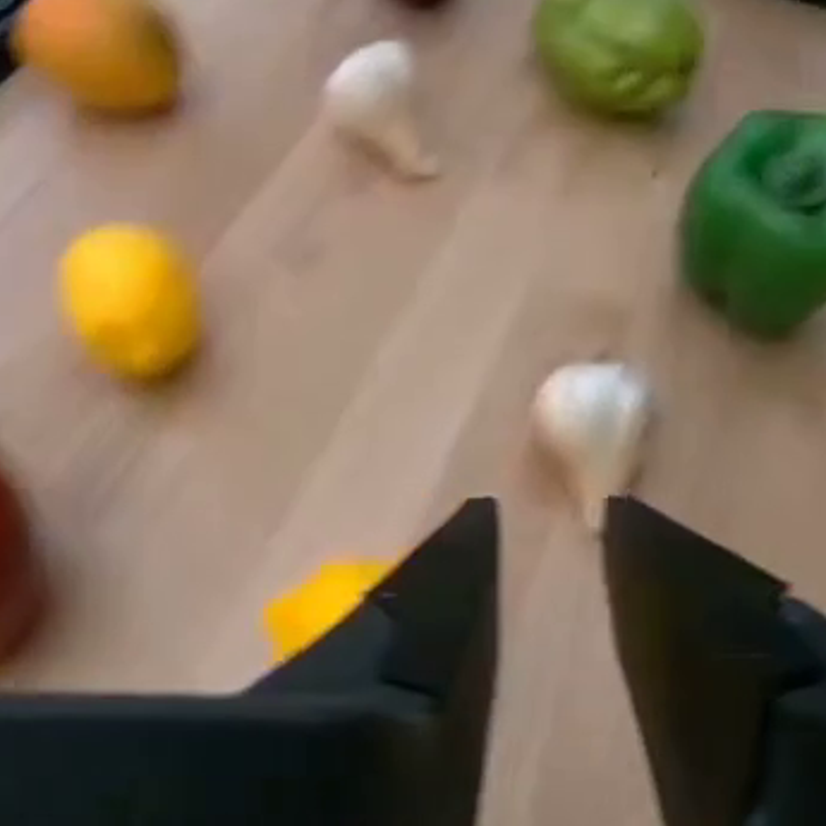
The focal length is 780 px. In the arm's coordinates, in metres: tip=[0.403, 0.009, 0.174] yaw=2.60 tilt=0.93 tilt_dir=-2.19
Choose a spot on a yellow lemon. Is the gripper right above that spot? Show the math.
Yellow lemon: pixel (326, 599)
Where the gripper would land: (461, 760)
Offset right in the picture ~ -0.045 m
Offset up in the picture ~ 0.037 m
Picture right, in the arm's axes = (cos(yaw), sin(yaw)) = (cos(2.60), sin(2.60)) = (-0.857, 0.516)
Picture up, in the arm's axes = (-sin(yaw), cos(yaw)) = (-0.516, -0.857)
Move = offset right * picture right + offset up * picture up = -0.045 * (-0.857, 0.516) + 0.037 * (-0.516, -0.857) = (0.019, -0.055) m
Target = tip + move = (0.403, 0.009) + (0.019, -0.055) = (0.422, -0.046) m
Length of the move = sqrt(0.019**2 + (-0.055)**2) = 0.058 m
Lined up (within 0.02 m)? 0.058 >= 0.02, so no
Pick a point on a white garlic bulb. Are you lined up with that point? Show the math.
White garlic bulb: pixel (592, 420)
Where the gripper would land: (461, 760)
Offset right in the picture ~ 0.044 m
Offset up in the picture ~ 0.109 m
Picture right, in the arm's axes = (cos(yaw), sin(yaw)) = (cos(2.60), sin(2.60)) = (-0.857, 0.516)
Picture up, in the arm's axes = (-sin(yaw), cos(yaw)) = (-0.516, -0.857)
Move = offset right * picture right + offset up * picture up = 0.044 * (-0.857, 0.516) + 0.109 * (-0.516, -0.857) = (-0.094, -0.071) m
Target = tip + move = (0.403, 0.009) + (-0.094, -0.071) = (0.309, -0.062) m
Length of the move = sqrt((-0.094)**2 + (-0.071)**2) = 0.118 m
Lined up (within 0.02 m)? 0.118 >= 0.02, so no
